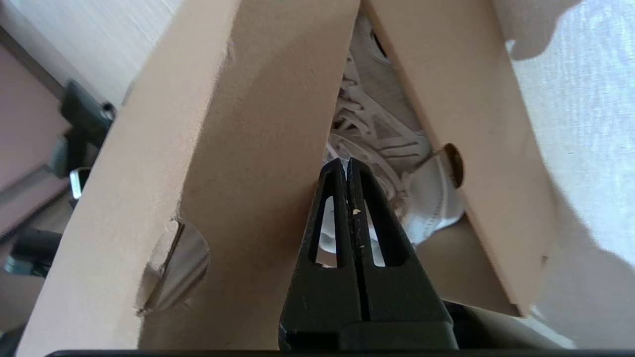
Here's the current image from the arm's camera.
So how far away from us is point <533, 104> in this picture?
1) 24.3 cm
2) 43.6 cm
1
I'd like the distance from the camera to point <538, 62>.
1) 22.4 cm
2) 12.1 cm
1
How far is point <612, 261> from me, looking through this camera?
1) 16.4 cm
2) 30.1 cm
2
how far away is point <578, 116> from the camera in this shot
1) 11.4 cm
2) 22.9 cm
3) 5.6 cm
2
